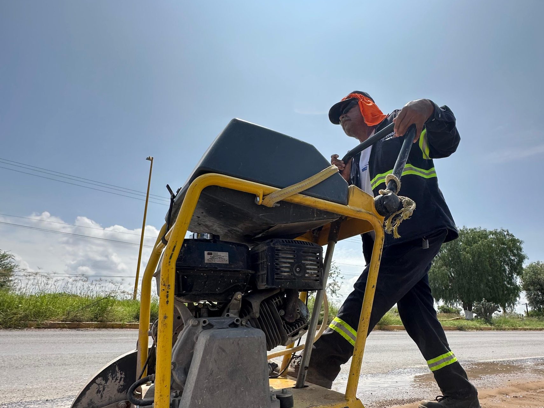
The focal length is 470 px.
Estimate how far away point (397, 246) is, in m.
1.78
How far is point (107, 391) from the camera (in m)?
1.40
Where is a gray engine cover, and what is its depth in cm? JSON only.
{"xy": [225, 380], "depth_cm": 113.2}
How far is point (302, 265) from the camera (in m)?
1.30
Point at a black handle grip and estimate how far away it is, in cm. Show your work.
Pixel: (402, 157)
Edge pixels: (391, 191), (413, 125)
Size in the image = √((413 - 391)² + (191 - 125)²) = 70 px
True size ≈ 22.3 cm
Distance from the camera = focal length × true size / size in the image = 470 × 22.3 / 70 = 149.7 cm
